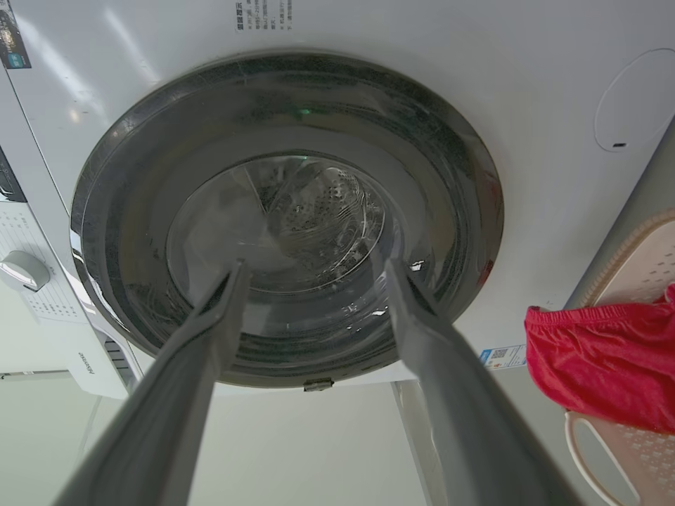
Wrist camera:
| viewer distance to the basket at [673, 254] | 35.6 cm |
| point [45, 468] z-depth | 116.4 cm |
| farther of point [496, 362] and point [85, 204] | Point [496, 362] |
